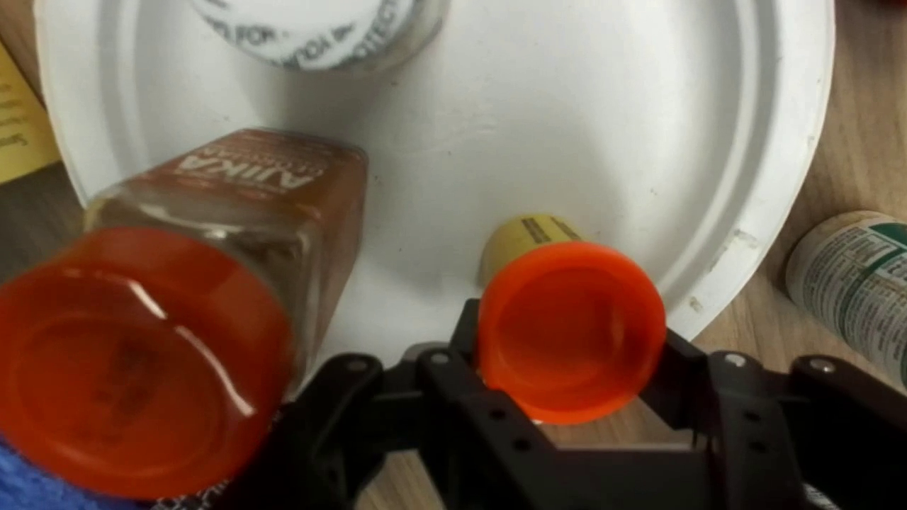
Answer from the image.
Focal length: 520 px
checking depth order, the blue cloth near <23, 477> or the white plate near <621, 114> nearer the camera? The blue cloth near <23, 477> and the white plate near <621, 114> differ in depth, and the closer of them is the blue cloth.
Quick check: how far is the white plate near <621, 114> from the blue cloth near <23, 477>? In mm, please. Measured point to point, the white plate near <621, 114> and the blue cloth near <23, 477> are 186 mm apart.
Please tell me whether the orange lid near <571, 309> or the red-capped spice jar near <165, 323> is farther from the camera. Of the orange lid near <571, 309> and the red-capped spice jar near <165, 323>, the camera is farther from the orange lid.
What does the orange lid near <571, 309> measure across? In mm, please. The physical width of the orange lid near <571, 309> comes out to 49 mm.
